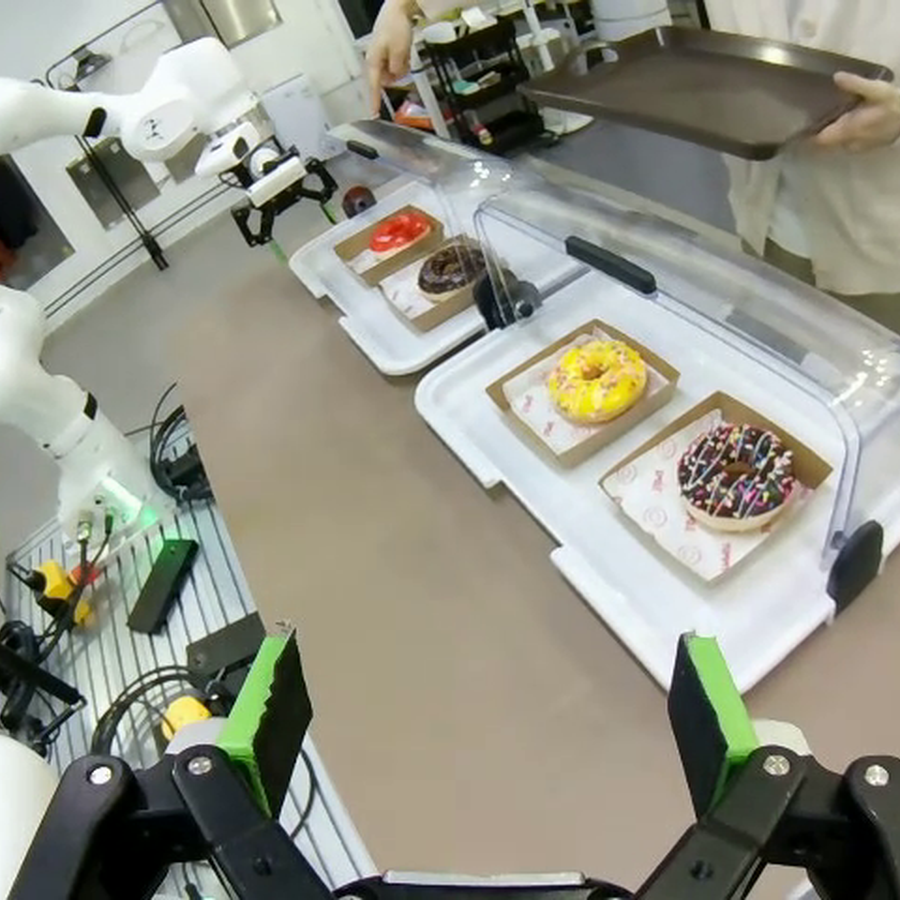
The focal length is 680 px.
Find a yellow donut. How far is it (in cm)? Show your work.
Position in the image: (599, 379)
Edge pixels: (554, 402), (641, 359)
Apparent span = sqrt((641 - 554)^2 + (402 - 359)^2) = 97 px
Physical span: about 9.2 cm
Distance = focal length * physical span / apparent span = 680 * 9.2 / 97 = 64.5 cm
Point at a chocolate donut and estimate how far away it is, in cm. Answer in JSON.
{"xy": [737, 479], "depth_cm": 48.9}
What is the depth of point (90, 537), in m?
0.958
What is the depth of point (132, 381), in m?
2.826
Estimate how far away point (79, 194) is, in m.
3.450
